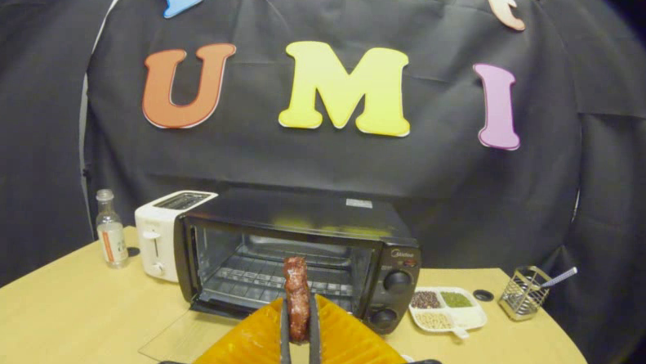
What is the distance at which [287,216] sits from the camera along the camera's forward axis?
37.1 cm

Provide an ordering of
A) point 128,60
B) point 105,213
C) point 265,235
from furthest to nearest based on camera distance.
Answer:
point 128,60 > point 105,213 > point 265,235

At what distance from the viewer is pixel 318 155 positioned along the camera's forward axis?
2.205 feet

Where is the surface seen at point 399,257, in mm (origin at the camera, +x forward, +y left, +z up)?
(303, -96, -105)

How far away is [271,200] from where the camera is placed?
1.475ft

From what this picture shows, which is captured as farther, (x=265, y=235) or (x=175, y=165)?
(x=175, y=165)

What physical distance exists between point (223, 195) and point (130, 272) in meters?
0.300

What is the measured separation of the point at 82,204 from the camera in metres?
0.608

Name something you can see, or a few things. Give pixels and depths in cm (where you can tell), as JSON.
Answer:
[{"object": "upright clear bottle", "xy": [110, 231]}, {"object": "white slot toaster", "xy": [162, 232], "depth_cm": 39.4}, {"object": "wire mesh cup", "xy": [523, 292]}, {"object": "reddish-brown sausage", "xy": [296, 289]}, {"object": "wooden table", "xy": [49, 330]}, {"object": "orange ribbed plate", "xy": [343, 343]}]

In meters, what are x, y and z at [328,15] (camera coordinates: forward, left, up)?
(0.631, -0.031, 0.574)

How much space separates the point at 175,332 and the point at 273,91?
2.172 feet

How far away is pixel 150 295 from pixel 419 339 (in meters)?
0.486

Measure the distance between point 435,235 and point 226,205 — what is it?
1.900ft

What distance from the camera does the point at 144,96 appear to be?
63.2 cm

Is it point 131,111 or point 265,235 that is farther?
point 131,111

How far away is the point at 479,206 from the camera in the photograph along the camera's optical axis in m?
0.677

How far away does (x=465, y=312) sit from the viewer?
14.92 inches

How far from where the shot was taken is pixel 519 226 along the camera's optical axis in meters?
0.680
